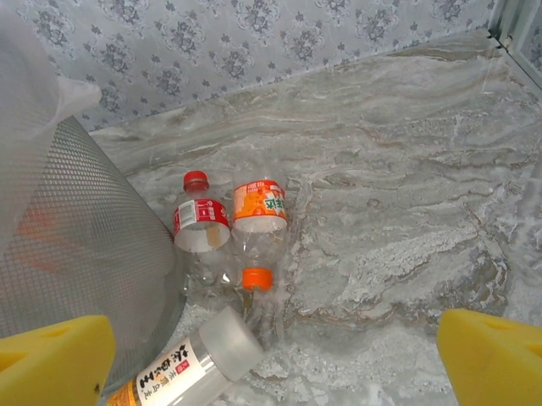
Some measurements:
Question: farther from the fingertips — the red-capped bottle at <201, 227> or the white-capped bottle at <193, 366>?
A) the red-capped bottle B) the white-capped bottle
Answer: A

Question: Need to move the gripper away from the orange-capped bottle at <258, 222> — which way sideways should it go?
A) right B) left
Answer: A

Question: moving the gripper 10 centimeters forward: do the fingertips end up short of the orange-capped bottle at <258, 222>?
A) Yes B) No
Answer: A

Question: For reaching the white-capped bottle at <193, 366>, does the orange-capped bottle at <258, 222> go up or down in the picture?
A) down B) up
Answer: A

